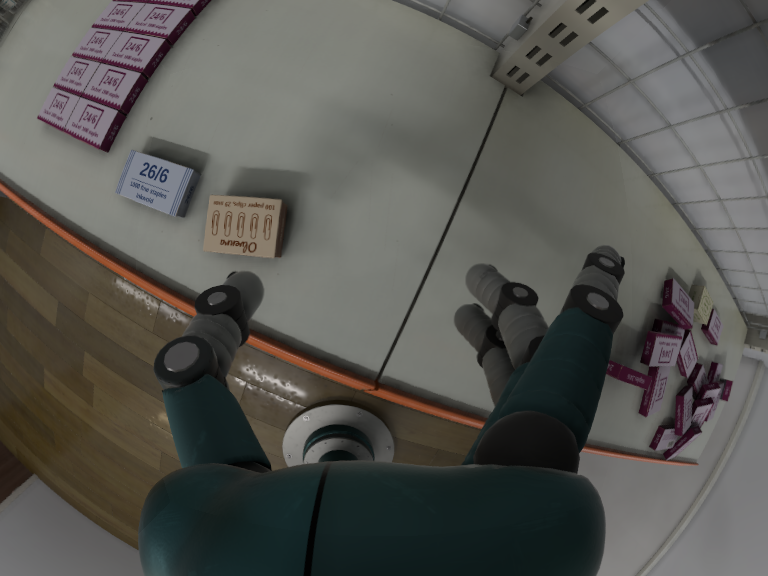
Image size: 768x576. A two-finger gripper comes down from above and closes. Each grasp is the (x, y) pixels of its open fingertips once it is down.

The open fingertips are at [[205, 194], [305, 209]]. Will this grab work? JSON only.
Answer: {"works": true}

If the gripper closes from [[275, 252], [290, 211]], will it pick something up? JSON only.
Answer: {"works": false, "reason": "too_narrow"}

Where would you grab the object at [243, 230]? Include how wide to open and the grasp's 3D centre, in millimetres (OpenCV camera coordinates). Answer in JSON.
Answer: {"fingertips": [[244, 271], [255, 184]], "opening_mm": 59, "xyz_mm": [-90, -40, 195]}

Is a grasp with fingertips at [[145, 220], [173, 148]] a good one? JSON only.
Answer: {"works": true}

